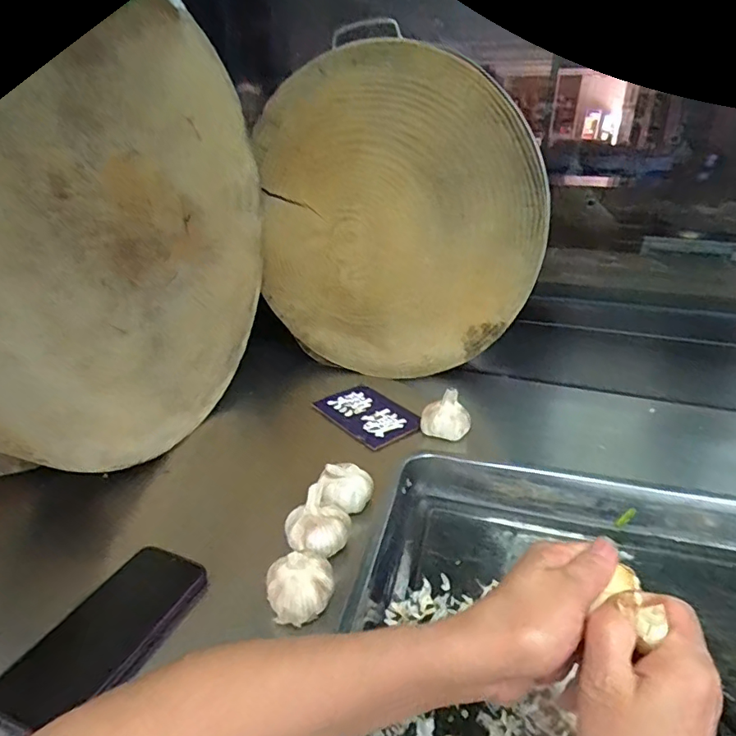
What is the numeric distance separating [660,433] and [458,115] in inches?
20.09

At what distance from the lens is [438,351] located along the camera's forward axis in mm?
748

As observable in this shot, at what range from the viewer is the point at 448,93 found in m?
0.569

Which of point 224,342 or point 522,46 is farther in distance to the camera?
point 522,46

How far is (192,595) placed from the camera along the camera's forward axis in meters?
0.433

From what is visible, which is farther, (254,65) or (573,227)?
(573,227)

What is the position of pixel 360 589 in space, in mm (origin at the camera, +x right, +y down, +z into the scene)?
(-6, 169, 385)

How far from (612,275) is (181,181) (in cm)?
126.1

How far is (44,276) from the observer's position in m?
0.364

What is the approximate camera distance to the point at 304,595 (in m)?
0.403

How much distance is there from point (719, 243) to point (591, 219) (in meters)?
0.818

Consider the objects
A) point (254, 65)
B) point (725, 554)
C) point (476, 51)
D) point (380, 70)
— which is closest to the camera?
point (725, 554)

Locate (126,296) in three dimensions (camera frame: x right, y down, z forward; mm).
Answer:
(-236, -69, 493)

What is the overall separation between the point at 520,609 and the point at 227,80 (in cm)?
58.6

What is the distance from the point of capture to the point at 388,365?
0.764m

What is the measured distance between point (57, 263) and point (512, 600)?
397 mm

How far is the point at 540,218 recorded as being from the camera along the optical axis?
61.6cm

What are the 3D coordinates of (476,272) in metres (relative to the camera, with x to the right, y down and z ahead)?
(0.144, -0.126, 0.668)

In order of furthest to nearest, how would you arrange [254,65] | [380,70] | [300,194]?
[254,65], [300,194], [380,70]

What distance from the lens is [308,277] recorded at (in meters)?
0.756

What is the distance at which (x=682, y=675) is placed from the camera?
9.28 inches

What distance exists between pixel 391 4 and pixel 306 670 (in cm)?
171.9

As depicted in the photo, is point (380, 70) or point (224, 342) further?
point (224, 342)
